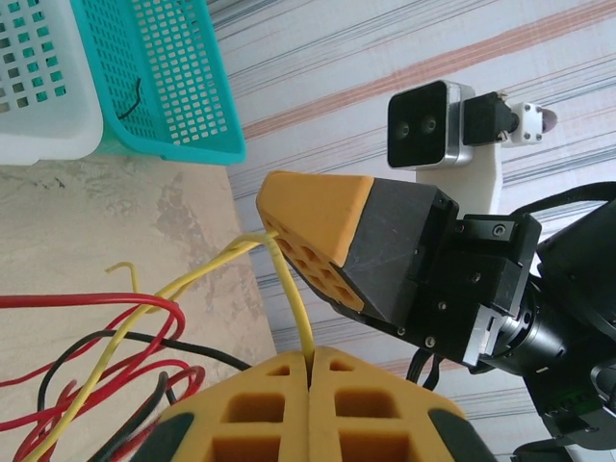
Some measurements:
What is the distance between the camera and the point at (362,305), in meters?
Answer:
Maybe 0.147 meters.
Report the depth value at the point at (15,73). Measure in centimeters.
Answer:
That's 25.8 centimeters.
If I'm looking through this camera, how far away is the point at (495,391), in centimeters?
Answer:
Roughly 68.8 centimeters from the viewpoint.
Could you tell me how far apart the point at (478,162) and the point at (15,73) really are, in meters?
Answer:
Around 0.306 meters, point to point.
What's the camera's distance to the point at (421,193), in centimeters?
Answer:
Maybe 14.8 centimeters.
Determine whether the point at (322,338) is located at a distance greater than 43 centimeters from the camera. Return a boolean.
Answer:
true
